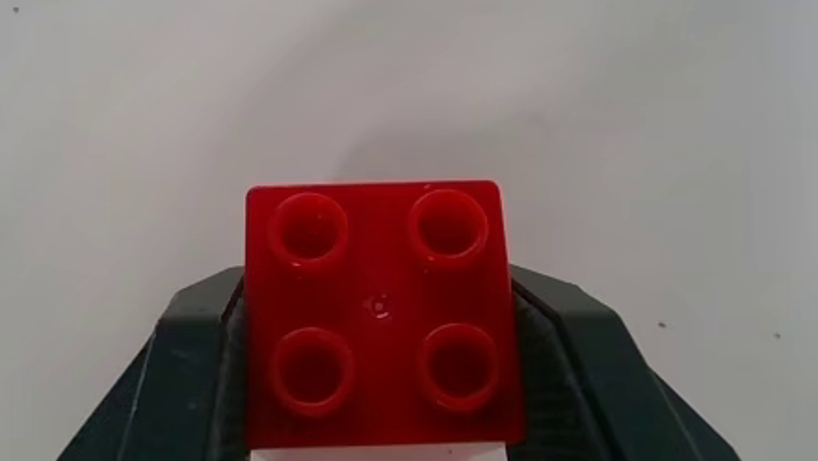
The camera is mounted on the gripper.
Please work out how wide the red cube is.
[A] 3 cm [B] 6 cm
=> [A] 3 cm
